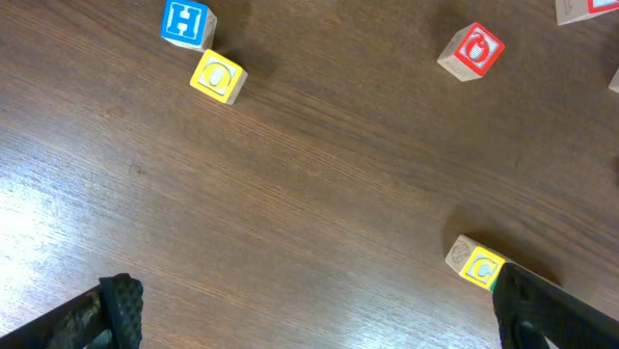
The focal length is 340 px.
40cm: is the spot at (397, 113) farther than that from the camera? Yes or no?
no
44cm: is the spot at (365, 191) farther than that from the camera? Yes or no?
no
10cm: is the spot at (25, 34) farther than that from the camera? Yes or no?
yes
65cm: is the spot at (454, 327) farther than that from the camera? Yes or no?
no
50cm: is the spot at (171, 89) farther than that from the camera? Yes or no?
no
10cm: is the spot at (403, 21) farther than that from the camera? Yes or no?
yes
